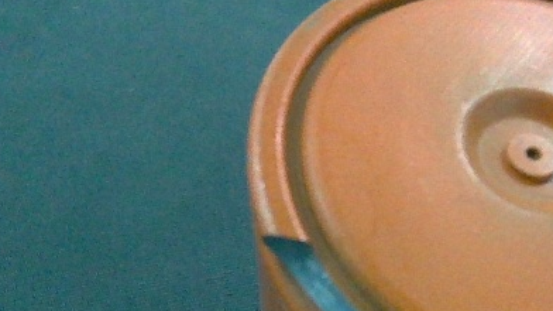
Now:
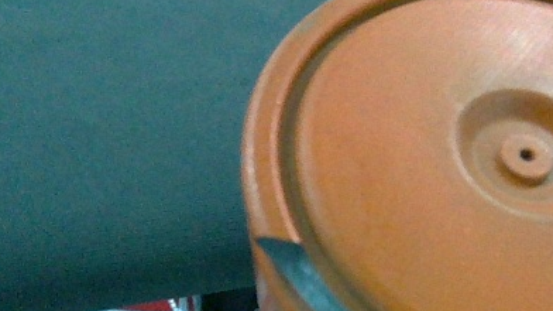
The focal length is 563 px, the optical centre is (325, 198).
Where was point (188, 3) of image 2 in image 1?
[180, 137]
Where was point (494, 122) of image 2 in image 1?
moved
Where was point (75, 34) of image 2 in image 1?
[22, 201]
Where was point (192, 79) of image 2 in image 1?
[191, 286]
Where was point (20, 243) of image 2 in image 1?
out of view
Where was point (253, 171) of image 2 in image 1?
moved
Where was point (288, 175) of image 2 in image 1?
moved
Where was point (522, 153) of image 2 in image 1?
moved
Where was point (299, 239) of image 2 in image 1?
moved
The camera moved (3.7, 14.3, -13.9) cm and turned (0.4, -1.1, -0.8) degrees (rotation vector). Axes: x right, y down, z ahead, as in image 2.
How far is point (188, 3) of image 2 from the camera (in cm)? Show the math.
In image 1: (180, 137)
Lens distortion: small
Without the rotation = (180, 137) rotated by (-0.4, 1.1, 0.8) degrees = (192, 139)
Parallax in y = 139 - 3 = 136 px
Pixels from centre = 139 - 198 = -59 px
Depth = (focal length * move down - pixels from centre * move ahead) / parallax = (563 * 14.3 - (-59) * (-13.9)) / 136 = (8050.9 - 820.1) / 136 = 7230.8 / 136 = 53.2 cm
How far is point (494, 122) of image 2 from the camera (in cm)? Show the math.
In image 1: it moved, so can't triangulate
Depth by eye ≈ 6.1 cm
